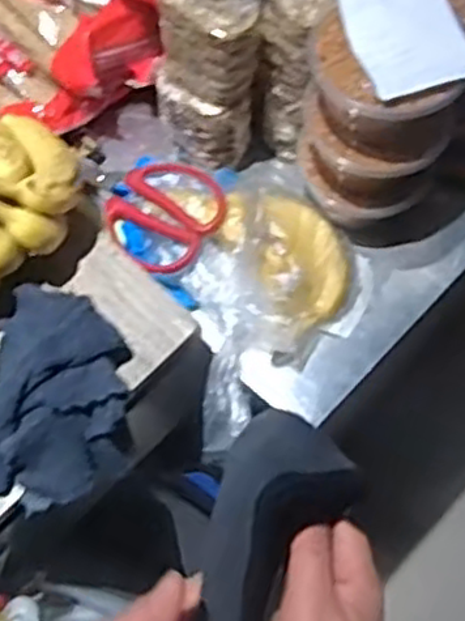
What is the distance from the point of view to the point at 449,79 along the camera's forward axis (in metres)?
0.593

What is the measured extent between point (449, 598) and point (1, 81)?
1.108 m

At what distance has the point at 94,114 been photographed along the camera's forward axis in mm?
764

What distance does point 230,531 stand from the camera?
405mm

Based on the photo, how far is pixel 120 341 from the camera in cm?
62.1

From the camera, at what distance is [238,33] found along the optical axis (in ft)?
1.998

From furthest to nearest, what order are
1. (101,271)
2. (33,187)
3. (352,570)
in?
(101,271)
(33,187)
(352,570)

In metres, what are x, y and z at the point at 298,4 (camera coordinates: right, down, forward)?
(0.049, -0.231, 0.632)

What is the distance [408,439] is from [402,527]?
0.489 ft

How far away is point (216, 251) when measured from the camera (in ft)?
2.300

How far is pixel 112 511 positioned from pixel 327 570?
0.401 metres

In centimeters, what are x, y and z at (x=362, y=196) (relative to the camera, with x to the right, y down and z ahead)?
(10.9, -9.6, 71.6)

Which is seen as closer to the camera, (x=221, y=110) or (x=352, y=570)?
(x=352, y=570)

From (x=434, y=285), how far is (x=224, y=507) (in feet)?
1.250

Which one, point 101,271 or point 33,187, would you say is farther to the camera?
point 101,271

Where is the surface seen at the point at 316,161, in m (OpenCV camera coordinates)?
(0.069, -0.124, 0.703)

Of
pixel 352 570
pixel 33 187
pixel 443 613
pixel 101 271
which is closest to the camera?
pixel 352 570

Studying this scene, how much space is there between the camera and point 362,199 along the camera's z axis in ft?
2.364

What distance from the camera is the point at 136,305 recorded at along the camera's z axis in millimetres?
662

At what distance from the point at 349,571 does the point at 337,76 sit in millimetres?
341

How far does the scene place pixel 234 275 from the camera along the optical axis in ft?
2.261

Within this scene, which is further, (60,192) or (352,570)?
(60,192)

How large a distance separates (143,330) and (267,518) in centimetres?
27.2
